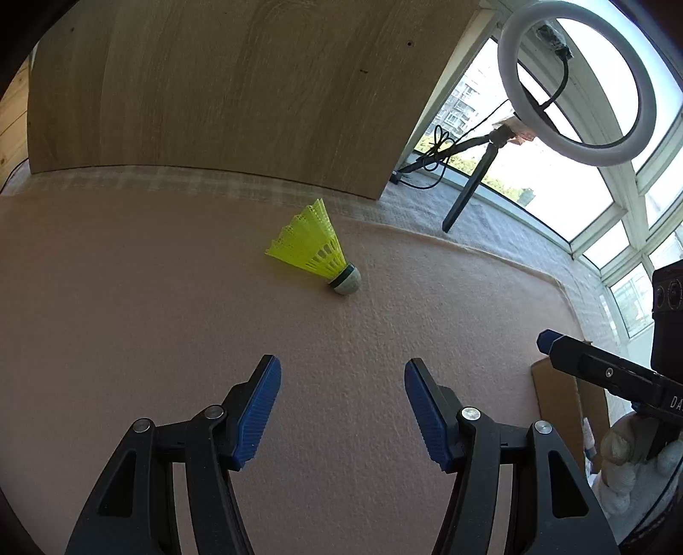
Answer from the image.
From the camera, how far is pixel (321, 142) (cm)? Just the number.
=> 26
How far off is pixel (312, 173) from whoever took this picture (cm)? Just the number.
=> 29
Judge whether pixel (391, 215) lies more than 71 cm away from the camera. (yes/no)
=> no
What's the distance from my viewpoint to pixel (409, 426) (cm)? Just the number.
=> 19
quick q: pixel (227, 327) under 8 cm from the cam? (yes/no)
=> no
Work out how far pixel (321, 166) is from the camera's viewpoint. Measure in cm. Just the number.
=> 28
